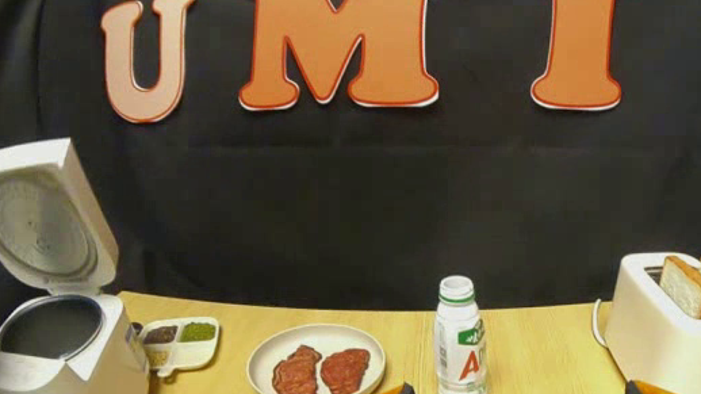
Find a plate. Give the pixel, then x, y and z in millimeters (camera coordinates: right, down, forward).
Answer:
(317, 370), at (-66, 276, 583)

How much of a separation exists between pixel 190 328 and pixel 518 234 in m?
0.63

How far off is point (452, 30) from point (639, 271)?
508mm

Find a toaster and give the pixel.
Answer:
[677, 340]

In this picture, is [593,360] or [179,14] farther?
[179,14]

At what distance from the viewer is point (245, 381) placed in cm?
58.4

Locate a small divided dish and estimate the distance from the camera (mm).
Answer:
(179, 340), 679 mm

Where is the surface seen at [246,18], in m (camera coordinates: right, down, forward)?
(-0.220, -0.358, 0.729)

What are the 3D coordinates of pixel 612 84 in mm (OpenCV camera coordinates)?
(422, -221, 602)

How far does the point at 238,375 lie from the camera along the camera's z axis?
0.60 meters

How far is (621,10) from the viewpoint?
1.838 feet

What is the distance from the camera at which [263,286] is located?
0.88 meters

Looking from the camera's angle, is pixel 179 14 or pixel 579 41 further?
pixel 179 14

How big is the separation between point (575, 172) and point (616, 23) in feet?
1.02

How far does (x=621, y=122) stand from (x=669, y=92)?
11.3 cm

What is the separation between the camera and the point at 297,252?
2.744 feet

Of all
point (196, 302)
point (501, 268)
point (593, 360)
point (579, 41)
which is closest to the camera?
point (593, 360)

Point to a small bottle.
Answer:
[462, 347]

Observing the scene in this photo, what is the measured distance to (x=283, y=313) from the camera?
793 millimetres

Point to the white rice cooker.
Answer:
[60, 391]

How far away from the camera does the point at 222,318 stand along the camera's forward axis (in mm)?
782

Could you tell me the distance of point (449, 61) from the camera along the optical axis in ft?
2.17
